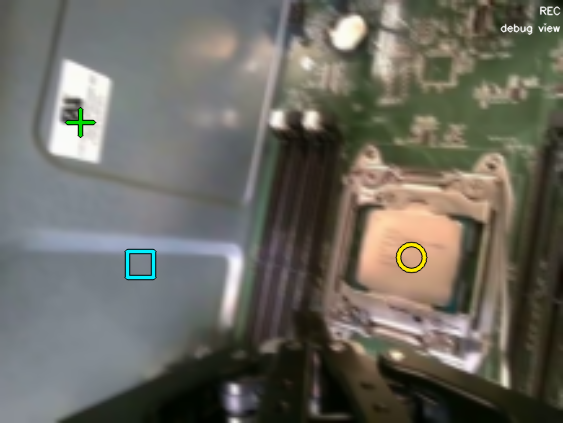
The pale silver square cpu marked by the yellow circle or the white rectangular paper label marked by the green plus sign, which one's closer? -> The white rectangular paper label.
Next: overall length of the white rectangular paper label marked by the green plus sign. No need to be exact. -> 3 centimetres.
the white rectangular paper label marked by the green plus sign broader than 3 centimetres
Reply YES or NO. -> NO.
